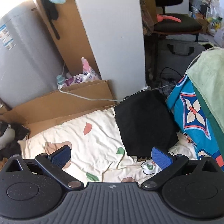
camera to point x=9, y=84 distance pls
Answer in mm.

approximately 625 mm

camera to the folded black garment seen at x=144, y=120 distance pls
Answer in mm.

approximately 626 mm

camera to the blue patterned cloth seen at x=194, y=113 distance pls
Answer in mm.

approximately 451 mm

camera to point x=146, y=211 distance pls
Answer in mm.

approximately 40 mm

camera to point x=93, y=103 distance pls
Answer in mm.

approximately 800 mm

camera to the cream bear-print sheet seen at x=87, y=143 distance pls
Answer in mm.

approximately 713 mm

How far away from the viewer does point x=167, y=125 sit (mm)?

approximately 610 mm

